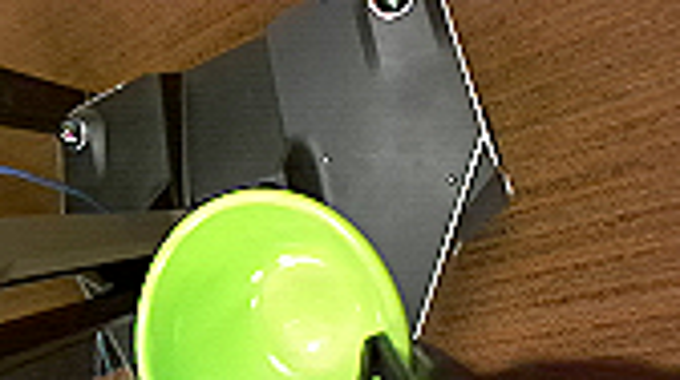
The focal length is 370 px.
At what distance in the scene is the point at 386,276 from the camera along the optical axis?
147 mm

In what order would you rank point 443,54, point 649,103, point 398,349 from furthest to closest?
point 649,103 → point 443,54 → point 398,349

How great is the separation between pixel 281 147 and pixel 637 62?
0.560 metres

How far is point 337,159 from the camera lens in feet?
1.438

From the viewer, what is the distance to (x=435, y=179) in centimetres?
39.6

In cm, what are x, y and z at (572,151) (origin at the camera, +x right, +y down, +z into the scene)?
(38.3, -6.3, 60.0)

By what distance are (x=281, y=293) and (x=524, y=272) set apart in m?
0.585

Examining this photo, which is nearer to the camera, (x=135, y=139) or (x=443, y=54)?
(x=443, y=54)

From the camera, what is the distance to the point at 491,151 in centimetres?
39.1

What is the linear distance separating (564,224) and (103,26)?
44.53 inches

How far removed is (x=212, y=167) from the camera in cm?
54.4

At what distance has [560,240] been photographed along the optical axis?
606 mm

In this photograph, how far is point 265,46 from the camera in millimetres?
541

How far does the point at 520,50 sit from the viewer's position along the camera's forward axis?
0.626 metres

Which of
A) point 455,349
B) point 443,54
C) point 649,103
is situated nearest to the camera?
point 443,54

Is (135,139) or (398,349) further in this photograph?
(135,139)

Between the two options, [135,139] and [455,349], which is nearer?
[135,139]

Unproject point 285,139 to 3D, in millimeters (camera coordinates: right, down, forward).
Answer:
(-68, -64, 465)

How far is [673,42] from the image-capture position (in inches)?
21.17

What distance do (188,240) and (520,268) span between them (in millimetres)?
623

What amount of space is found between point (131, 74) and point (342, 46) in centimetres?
69.1

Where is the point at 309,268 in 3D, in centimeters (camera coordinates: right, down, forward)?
(-1.3, 3.6, 16.7)

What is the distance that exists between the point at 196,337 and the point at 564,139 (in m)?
0.640
